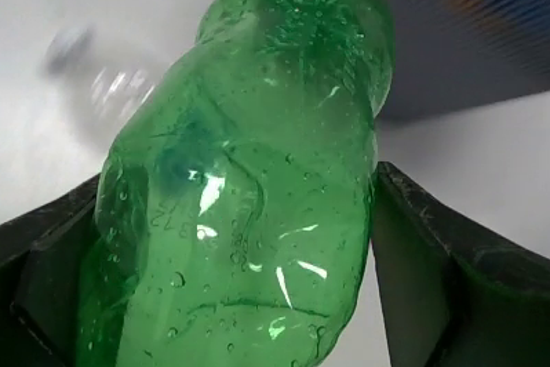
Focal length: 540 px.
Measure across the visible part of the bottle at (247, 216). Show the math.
Actual size ≈ 5.4 cm
Opposite edges: (102, 175), (366, 250)
Size in the image = √((366 - 102)² + (250 - 175)²) = 274 px
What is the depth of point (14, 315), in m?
0.075
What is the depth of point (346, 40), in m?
0.132
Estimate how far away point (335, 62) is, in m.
0.123
